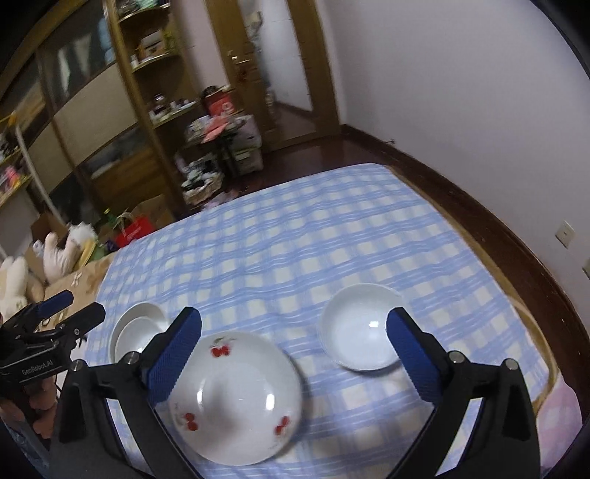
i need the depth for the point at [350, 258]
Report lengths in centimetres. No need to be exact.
37 cm

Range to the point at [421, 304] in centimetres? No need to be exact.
28 cm

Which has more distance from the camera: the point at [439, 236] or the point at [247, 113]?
The point at [247, 113]

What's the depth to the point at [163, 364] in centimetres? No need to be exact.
7 cm

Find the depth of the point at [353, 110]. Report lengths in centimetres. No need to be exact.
177 cm

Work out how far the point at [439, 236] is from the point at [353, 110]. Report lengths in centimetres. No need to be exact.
187 cm

